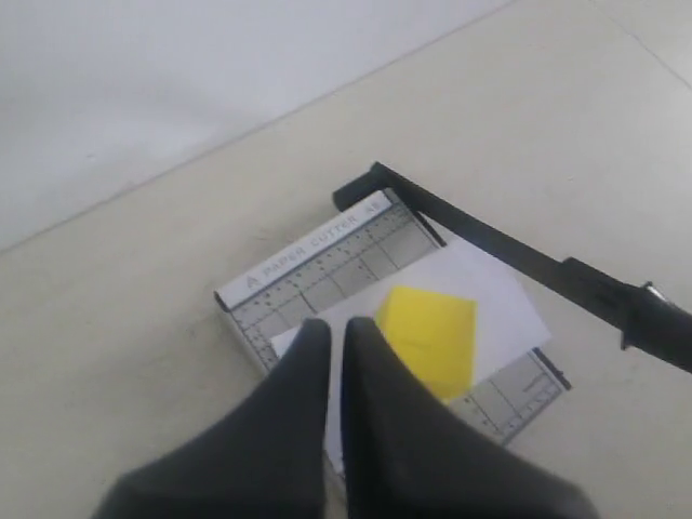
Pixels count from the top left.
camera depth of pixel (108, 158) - 40.7 centimeters.
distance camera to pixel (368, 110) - 54.2 centimeters.
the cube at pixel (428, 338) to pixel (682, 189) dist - 36.7 centimeters.
